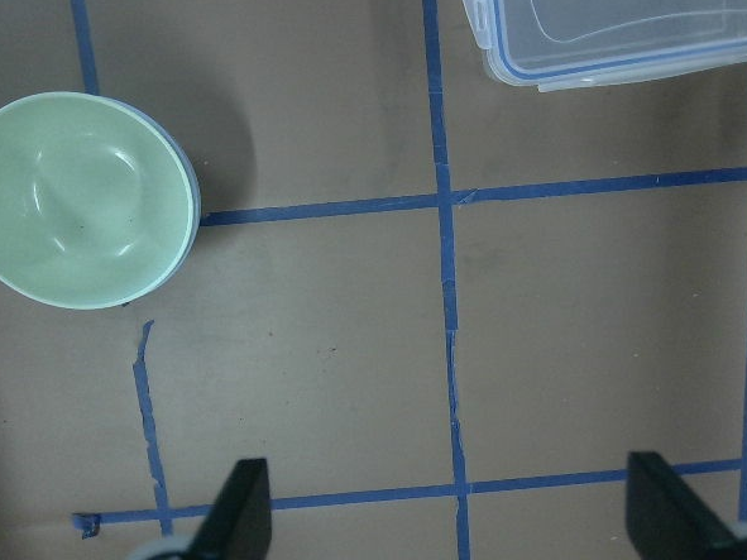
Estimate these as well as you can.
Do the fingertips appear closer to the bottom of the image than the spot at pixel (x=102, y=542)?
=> no
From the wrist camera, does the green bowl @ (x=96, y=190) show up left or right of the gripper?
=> left
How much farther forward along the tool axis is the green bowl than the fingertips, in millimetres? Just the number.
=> 263
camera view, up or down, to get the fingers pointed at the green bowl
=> up
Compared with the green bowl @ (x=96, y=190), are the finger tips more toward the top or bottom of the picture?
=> bottom
